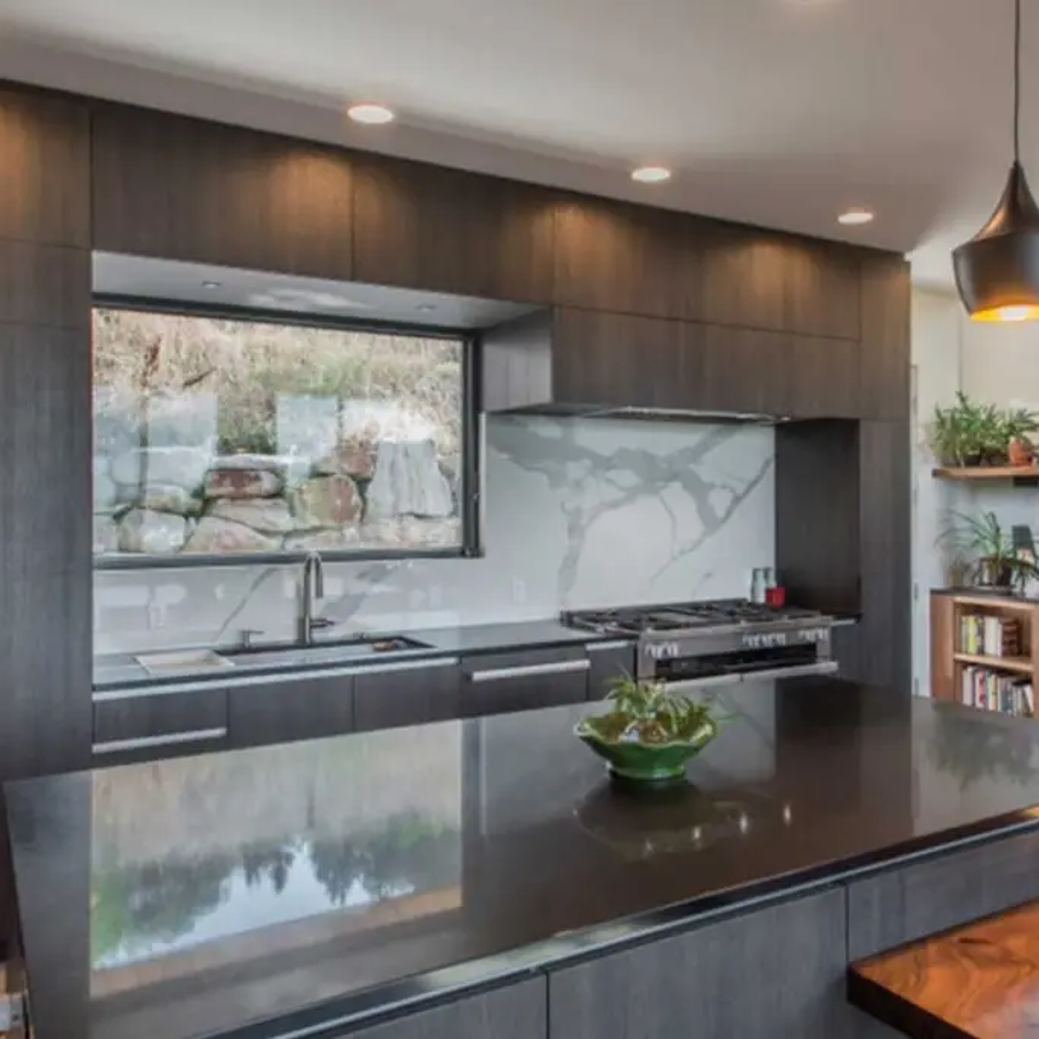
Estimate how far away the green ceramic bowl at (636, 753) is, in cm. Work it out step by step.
Edges: (575, 728), (715, 736)
Actual size ≈ 26.8 cm
Size in pixels = √((715 - 575)² + (736 - 728)²) = 140 px
Focal length ≈ 990 px
Distance from the camera = focal length · actual size / size in pixels = 990 · 26.8 / 140 = 189.5 cm
